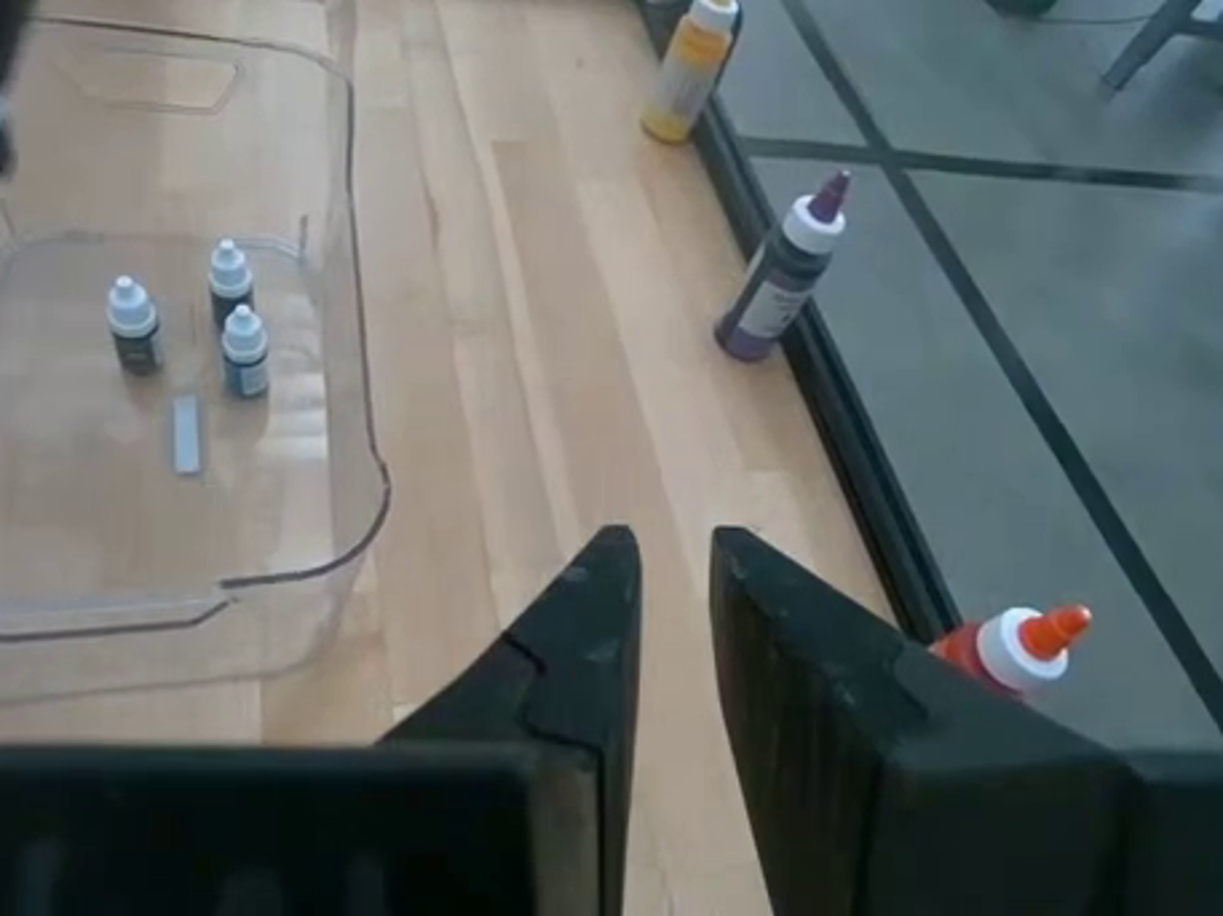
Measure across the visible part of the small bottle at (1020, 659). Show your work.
Actual size ≈ 2.8 cm
Edges: (1004, 611), (1031, 689)
Size in pixels = √((1031 − 1004)² + (689 − 611)²) = 83 px
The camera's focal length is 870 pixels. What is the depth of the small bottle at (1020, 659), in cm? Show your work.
Distance from the camera = focal length × actual size / size in pixels = 870 × 2.8 / 83 = 29.3 cm
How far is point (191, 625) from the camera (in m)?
0.334
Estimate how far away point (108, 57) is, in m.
0.495
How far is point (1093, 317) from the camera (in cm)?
208.1
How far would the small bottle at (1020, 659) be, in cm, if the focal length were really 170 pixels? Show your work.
Distance from the camera = focal length × actual size / size in pixels = 170 × 2.8 / 83 = 5.7 cm
